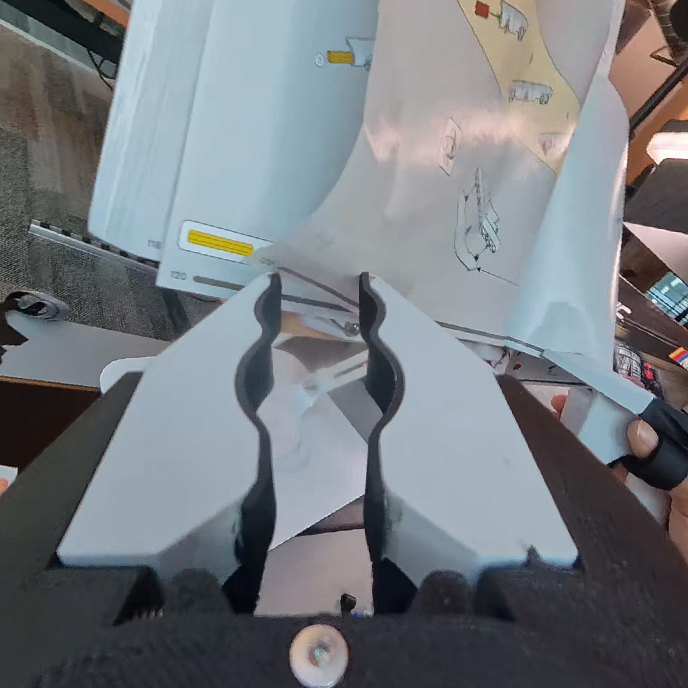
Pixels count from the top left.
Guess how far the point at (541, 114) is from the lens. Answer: Roughly 25.9 centimetres.
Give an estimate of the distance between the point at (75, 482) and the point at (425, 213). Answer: Roughly 16.2 centimetres.
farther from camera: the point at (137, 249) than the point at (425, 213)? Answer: Nope.
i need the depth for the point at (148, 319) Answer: Roughly 154.1 centimetres.
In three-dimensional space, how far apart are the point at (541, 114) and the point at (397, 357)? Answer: Roughly 22.3 centimetres.
